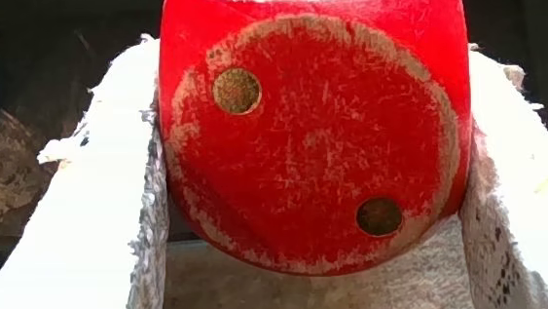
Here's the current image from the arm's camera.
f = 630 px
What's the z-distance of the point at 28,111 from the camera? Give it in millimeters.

211 mm.

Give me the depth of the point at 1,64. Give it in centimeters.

21.2 cm.

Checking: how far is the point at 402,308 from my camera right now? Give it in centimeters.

63.4 cm.

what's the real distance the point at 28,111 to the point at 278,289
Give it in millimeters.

458 mm.

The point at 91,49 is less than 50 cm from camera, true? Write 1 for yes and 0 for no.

1

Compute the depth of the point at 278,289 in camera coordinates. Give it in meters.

0.636 m.

